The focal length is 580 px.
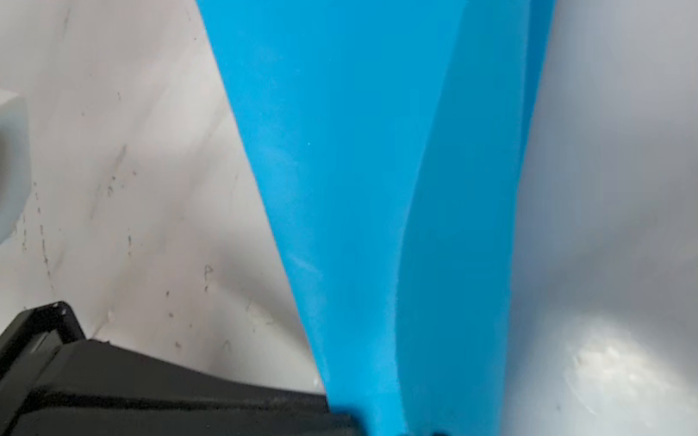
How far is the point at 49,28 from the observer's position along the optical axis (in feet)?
0.748

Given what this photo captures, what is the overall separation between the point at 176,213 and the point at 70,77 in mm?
71

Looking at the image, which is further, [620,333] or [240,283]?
[240,283]

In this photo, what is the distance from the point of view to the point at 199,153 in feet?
0.603

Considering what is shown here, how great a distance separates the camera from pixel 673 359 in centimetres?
10.4

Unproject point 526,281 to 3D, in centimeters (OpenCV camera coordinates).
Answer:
(3.8, 1.2, 12.0)

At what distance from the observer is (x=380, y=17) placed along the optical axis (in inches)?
4.25

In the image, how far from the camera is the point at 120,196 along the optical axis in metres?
0.223

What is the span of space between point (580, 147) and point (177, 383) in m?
0.114

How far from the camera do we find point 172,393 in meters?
0.156

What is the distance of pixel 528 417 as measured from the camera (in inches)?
5.12

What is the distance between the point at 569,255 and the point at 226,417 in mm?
90

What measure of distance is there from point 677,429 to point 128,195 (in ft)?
0.602

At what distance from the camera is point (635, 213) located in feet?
0.331

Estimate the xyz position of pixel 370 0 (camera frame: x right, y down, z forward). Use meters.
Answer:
(0.004, -0.040, 0.109)

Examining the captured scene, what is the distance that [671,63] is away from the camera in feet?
0.293

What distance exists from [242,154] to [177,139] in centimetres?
3.2

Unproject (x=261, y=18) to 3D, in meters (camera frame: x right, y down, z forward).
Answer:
(-0.019, -0.043, 0.129)

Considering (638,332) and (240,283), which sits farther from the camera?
(240,283)
